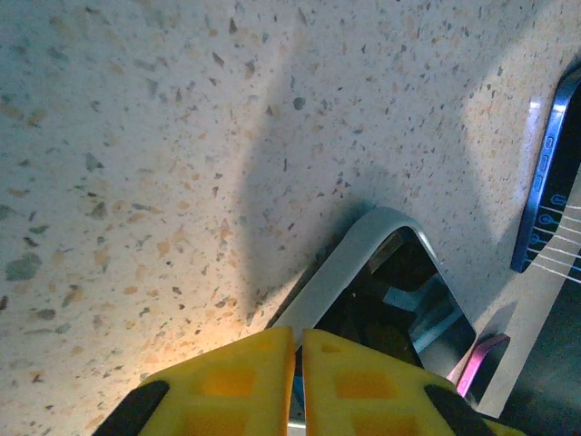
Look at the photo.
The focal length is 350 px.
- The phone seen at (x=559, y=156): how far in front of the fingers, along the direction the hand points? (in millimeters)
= 149
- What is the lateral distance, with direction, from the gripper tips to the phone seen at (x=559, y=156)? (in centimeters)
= 16.5 to the right
